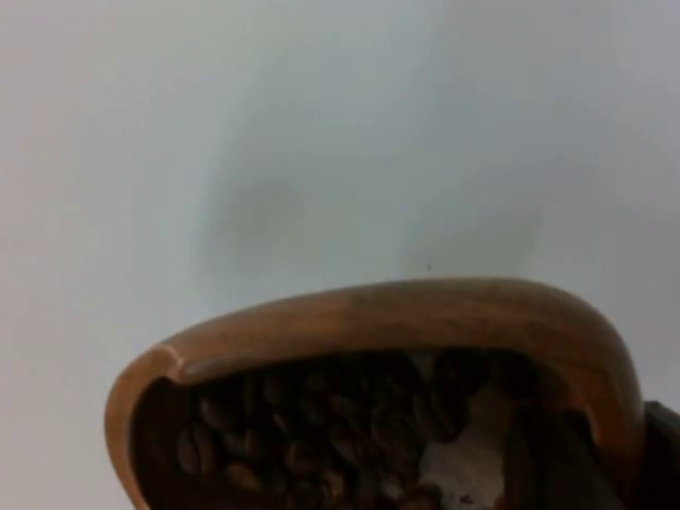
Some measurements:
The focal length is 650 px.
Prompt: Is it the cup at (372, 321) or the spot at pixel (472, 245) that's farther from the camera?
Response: The spot at pixel (472, 245)

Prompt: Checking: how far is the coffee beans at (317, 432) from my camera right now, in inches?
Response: ~5.0 in

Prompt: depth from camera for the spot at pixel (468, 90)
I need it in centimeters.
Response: ~19.0 cm

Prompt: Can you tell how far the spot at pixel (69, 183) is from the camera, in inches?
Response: ~7.9 in

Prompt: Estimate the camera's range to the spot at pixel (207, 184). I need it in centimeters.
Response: ~19.8 cm

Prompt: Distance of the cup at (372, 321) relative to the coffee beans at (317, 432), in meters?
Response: ~0.034 m

